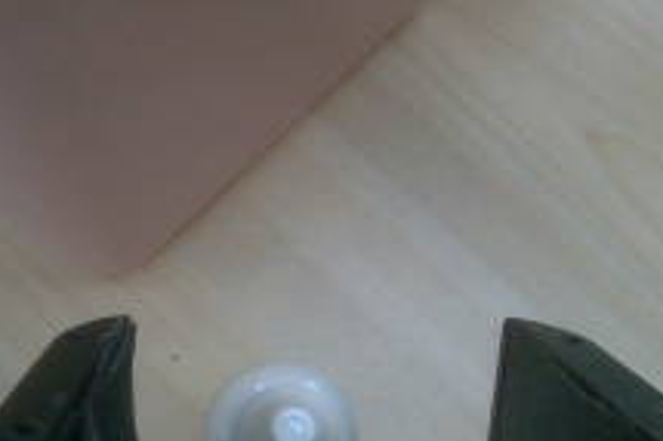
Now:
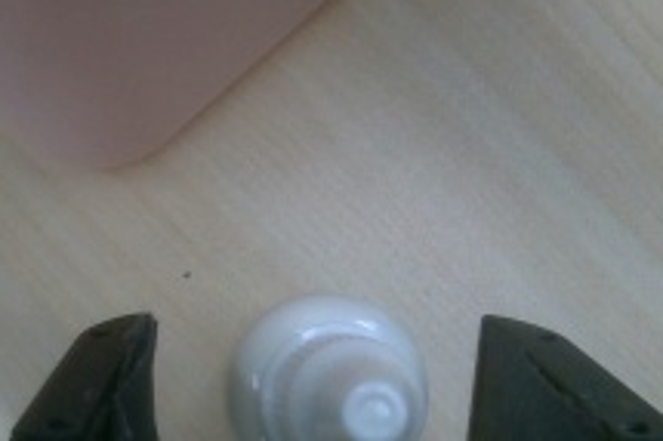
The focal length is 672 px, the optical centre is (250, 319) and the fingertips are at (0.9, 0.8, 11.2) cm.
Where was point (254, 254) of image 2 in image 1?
[228, 338]
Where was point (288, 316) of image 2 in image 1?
[249, 376]
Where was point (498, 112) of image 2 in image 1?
[419, 215]
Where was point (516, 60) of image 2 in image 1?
[431, 174]
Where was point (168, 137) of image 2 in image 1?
[156, 247]
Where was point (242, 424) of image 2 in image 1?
out of view
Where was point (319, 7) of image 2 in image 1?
[272, 143]
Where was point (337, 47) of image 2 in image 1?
[288, 172]
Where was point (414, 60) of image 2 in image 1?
[350, 179]
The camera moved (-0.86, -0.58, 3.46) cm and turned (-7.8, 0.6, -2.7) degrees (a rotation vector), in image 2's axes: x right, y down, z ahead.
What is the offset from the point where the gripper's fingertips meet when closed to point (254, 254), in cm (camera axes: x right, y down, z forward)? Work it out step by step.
Match in image 1: (228, 338)
Lens distortion: small
With the camera's turn undone = (228, 338) rotated by (7.8, -0.6, 2.7) degrees = (222, 245)
Parallax in x = 222 - 254 = -32 px
Pixels from centre = 222 - 250 = -28 px
Depth = (focal length × move right - pixels from centre × move ahead) / parallax = (672 × (-0.86) - (-28) × 3.46) / (-32) = (-577.92 - (-96.88)) / (-32) = -481.04 / (-32) = 15.0 cm
Right of the camera = (x - centre x) × depth / focal length = (254 - 250) × 15.0 / 672 = 0.1 cm
Down from the camera = (y - centre y) × depth / focal length = (254 - 319) × 15.0 / 672 = -1.5 cm
Offset = (right, down, depth) - fingertips = (0.1, -1.5, 15.0) - (0.9, 0.8, 11.2) = (-0.8, -2.3, 3.8) cm
Would the fingertips close on that exact spot? no
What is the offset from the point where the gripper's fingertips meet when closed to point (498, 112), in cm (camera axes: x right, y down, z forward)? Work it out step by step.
Match in image 1: (419, 215)
Lens distortion: small
With the camera's turn undone = (419, 215) rotated by (7.8, -0.6, 2.7) degrees = (424, 127)
Parallax in x = 424 - 498 = -74 px
Pixels from centre = 424 - 250 = 174 px
Depth = (focal length × move right - pixels from centre × move ahead) / parallax = (672 × (-0.86) - 174 × 3.46) / (-74) = (-577.92 - 602.04) / (-74) = -1179.96 / (-74) = 15.9 cm
Right of the camera = (x - centre x) × depth / focal length = (498 - 250) × 15.9 / 672 = 5.9 cm
Down from the camera = (y - centre y) × depth / focal length = (112 - 319) × 15.9 / 672 = -4.9 cm
Offset = (right, down, depth) - fingertips = (5.9, -4.9, 15.9) - (0.9, 0.8, 11.2) = (5.0, -5.7, 4.7) cm
Would the fingertips close on that exact spot? no
